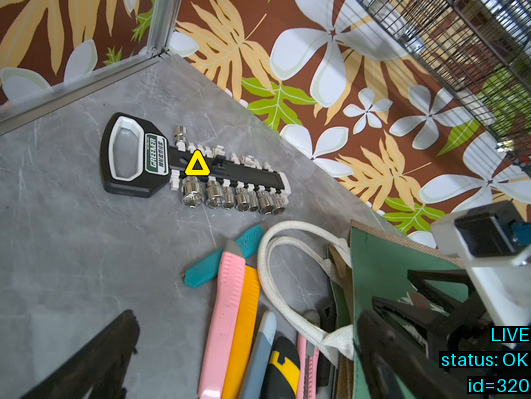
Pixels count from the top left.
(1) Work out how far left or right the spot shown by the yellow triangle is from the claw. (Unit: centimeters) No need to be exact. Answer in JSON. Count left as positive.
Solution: {"left_cm": 8}
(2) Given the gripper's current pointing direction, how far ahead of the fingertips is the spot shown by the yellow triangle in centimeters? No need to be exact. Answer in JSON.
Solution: {"result_cm": 28}
